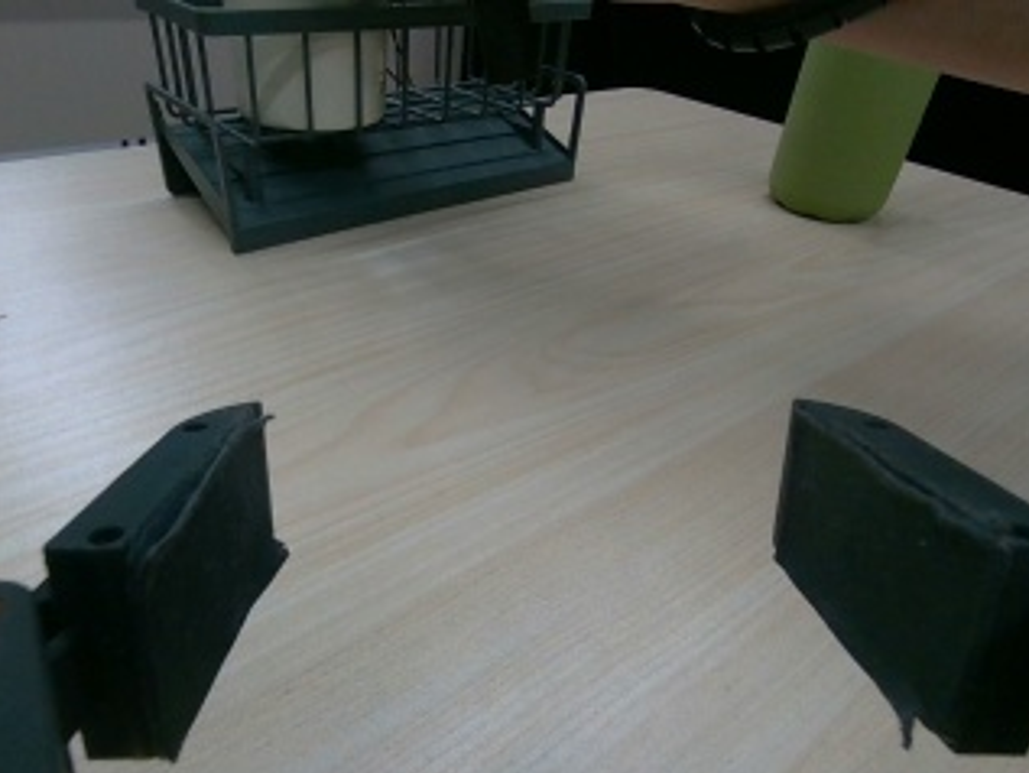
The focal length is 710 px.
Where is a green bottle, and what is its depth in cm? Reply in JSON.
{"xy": [858, 99], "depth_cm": 39.0}
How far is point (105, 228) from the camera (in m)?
0.356
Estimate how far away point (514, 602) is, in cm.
18.3
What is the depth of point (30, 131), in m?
1.405
